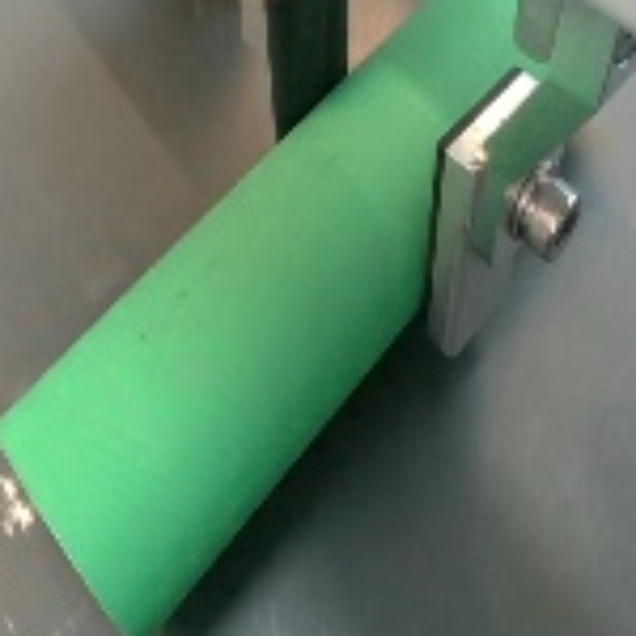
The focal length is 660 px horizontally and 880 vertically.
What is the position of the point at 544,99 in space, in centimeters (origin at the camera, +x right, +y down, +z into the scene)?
(4.0, -2.9, 11.5)

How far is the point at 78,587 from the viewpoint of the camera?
134 mm

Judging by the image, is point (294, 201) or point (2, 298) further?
point (2, 298)

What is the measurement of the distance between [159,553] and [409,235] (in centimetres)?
6.6

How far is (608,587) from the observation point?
0.418 feet

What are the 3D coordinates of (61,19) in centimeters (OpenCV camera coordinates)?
(-7.8, -6.8, 20.7)

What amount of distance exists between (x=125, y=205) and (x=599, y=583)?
0.432ft

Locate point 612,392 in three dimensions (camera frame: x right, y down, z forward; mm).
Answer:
(66, 13, 145)

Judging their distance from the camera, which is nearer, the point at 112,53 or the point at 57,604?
the point at 57,604

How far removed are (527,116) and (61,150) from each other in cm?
12.8

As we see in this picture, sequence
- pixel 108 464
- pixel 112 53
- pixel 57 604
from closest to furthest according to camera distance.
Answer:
pixel 108 464 → pixel 57 604 → pixel 112 53

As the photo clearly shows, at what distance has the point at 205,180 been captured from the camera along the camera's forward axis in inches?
6.98

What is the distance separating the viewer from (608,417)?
143 millimetres

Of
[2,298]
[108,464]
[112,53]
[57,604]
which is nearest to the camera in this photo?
[108,464]

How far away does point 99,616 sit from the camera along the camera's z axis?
132 millimetres

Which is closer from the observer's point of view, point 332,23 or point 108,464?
point 108,464

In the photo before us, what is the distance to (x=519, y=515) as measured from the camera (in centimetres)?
13.5

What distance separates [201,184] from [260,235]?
5.4cm

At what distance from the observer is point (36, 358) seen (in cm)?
15.7

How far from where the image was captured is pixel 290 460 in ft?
0.429

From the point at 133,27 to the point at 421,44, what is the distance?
9.8 centimetres

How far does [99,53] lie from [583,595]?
0.559 feet

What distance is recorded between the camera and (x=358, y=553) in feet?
0.438
